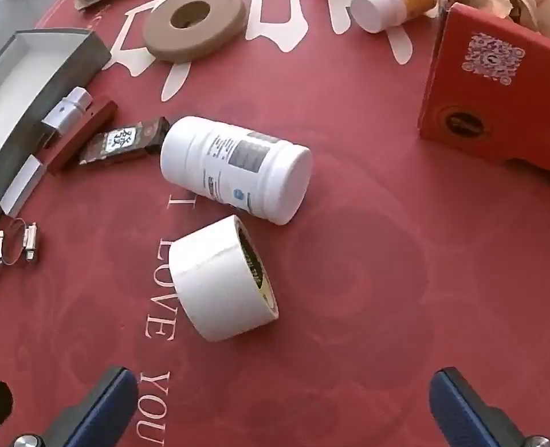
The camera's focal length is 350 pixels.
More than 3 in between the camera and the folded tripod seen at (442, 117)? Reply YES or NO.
I can't answer that: there isn't a folded tripod in the photo.
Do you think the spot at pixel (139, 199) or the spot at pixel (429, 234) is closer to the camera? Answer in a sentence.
Out of the spot at pixel (139, 199) and the spot at pixel (429, 234), closest to the camera is the spot at pixel (429, 234).
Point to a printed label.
(236, 168)
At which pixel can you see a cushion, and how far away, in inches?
I can't find the cushion in this picture.
